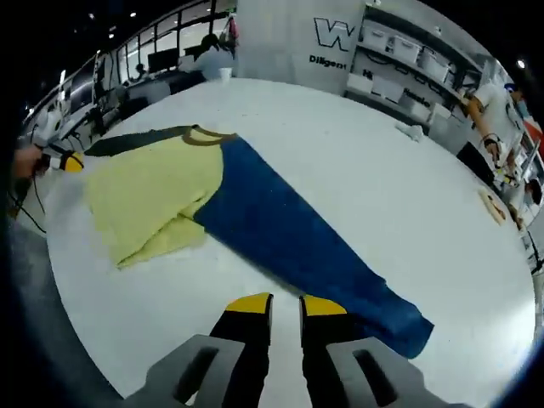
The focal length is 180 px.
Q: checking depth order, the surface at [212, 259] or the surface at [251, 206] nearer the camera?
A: the surface at [212, 259]
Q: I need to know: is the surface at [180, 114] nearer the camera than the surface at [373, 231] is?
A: no
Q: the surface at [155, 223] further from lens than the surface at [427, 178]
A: no
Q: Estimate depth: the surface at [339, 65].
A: 1.699 m
